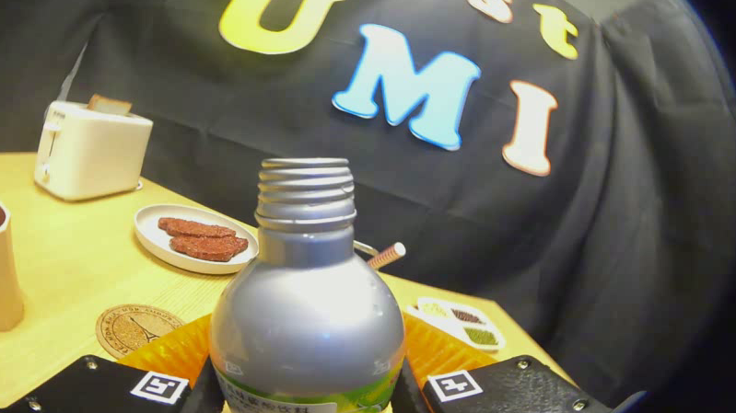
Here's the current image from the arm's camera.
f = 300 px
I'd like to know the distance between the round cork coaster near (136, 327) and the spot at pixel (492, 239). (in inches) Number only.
30.4
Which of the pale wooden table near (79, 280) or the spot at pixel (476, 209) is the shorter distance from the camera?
pale wooden table near (79, 280)
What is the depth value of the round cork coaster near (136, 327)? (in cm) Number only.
18.2
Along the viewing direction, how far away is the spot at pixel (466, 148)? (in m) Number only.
0.719
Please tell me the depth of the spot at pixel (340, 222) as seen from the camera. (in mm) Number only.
85
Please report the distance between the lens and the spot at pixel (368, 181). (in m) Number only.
0.701
